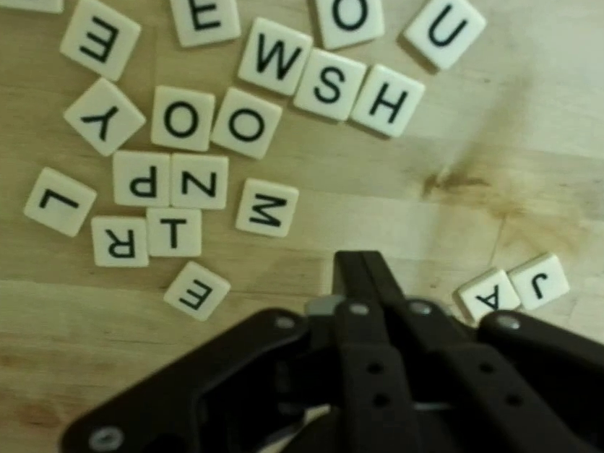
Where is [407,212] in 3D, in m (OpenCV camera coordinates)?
(0.038, -0.005, 0.196)

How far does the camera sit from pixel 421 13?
6.49 inches

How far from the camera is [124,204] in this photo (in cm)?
17.5

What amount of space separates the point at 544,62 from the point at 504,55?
14mm

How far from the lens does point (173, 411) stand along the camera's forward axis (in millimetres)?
90

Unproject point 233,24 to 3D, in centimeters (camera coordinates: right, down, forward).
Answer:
(-2.1, -6.0, 15.8)

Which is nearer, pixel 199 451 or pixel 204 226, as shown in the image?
pixel 199 451

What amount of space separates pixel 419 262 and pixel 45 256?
0.14 meters

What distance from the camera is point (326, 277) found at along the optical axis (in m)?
0.20

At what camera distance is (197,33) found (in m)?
0.16

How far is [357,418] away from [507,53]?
140mm

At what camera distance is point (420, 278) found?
0.684ft

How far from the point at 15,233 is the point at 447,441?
6.13 inches

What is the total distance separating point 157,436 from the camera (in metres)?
0.09

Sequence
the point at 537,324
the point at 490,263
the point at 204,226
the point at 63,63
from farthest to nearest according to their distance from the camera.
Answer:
the point at 490,263
the point at 204,226
the point at 63,63
the point at 537,324

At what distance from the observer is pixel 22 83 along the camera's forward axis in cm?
15.9

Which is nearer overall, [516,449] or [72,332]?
[516,449]

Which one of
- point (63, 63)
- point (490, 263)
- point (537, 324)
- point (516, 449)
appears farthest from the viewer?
point (490, 263)

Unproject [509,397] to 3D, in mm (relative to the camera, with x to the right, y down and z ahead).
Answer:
(35, 29, 92)

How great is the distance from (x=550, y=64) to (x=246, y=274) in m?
0.12

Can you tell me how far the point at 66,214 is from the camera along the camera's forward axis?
17.4cm

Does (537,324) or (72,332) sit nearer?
(537,324)

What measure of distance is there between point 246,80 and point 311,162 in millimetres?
35
